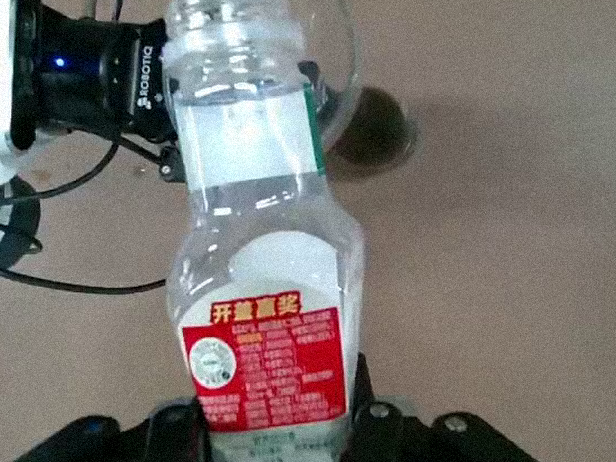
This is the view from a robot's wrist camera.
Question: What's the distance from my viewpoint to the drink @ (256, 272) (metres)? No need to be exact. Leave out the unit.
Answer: 0.11

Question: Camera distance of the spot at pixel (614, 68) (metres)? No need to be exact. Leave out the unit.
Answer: 0.47

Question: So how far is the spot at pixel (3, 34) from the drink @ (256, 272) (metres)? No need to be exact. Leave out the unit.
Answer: 0.22

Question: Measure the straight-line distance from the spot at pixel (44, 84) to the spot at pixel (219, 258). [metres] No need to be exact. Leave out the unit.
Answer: 0.23

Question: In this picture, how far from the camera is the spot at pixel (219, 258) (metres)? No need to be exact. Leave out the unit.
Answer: 0.11

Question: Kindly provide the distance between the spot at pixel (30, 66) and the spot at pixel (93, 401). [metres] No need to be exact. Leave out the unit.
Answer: 0.72

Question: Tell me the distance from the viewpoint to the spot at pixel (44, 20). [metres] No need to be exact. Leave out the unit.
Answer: 0.26

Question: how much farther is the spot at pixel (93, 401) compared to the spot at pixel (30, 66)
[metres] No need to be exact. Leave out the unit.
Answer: 0.55

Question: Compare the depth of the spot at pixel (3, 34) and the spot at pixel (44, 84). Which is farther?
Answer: spot at pixel (44, 84)

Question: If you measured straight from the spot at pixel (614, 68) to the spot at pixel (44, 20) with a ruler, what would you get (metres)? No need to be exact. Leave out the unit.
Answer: 0.55

